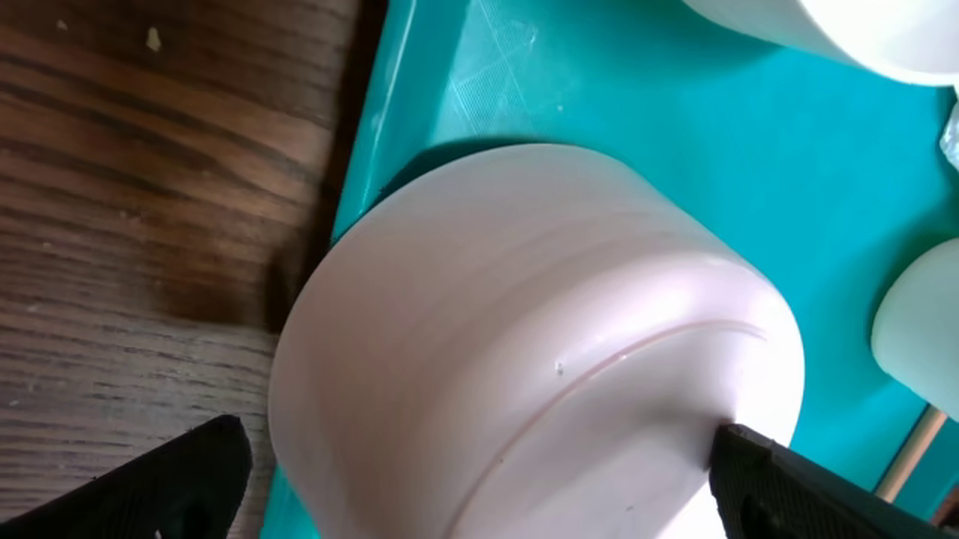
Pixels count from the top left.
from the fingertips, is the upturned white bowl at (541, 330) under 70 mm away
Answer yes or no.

Yes

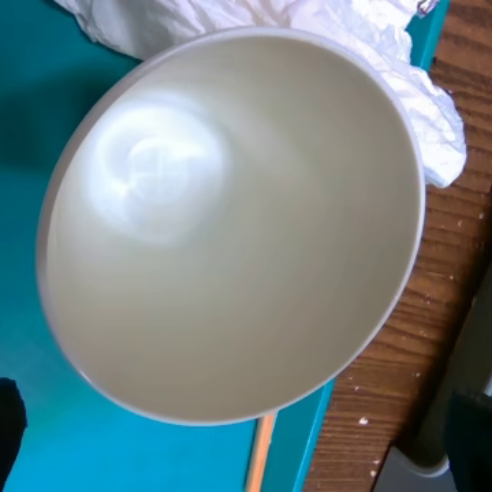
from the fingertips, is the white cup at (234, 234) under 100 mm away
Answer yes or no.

Yes

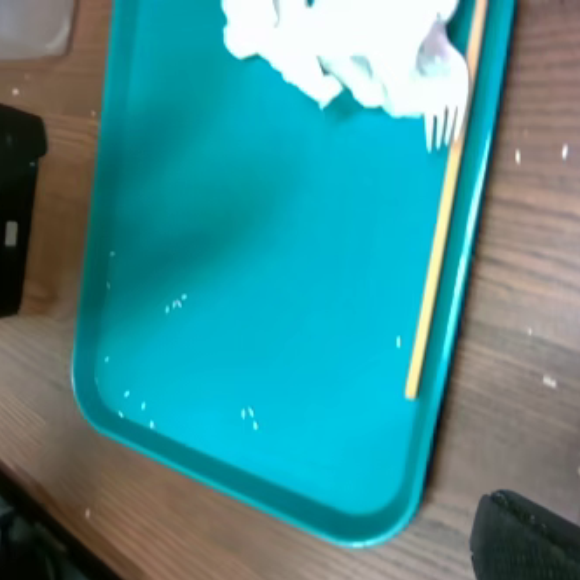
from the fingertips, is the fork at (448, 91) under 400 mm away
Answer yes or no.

Yes

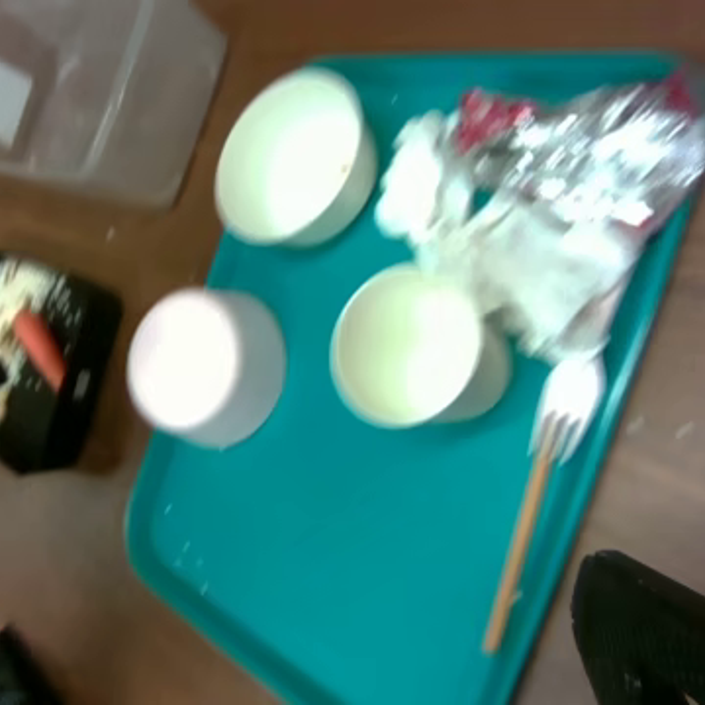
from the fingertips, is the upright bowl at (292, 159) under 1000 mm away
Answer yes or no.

Yes

